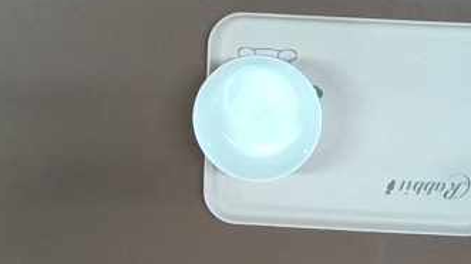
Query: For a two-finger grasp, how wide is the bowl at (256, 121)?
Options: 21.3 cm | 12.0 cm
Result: 12.0 cm
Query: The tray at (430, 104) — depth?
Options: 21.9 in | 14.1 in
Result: 21.9 in
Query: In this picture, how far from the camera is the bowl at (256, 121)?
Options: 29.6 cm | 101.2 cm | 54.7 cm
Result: 54.7 cm
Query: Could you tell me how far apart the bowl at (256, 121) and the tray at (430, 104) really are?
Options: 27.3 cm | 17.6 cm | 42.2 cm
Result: 17.6 cm
